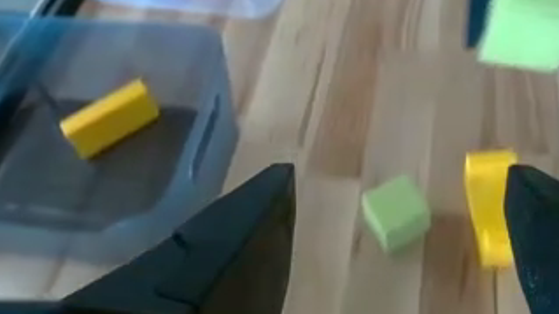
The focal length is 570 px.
| the green cube at (393, 209) breadth | 38 millimetres |
| estimated depth of the yellow block at (489, 204) | 348 millimetres |
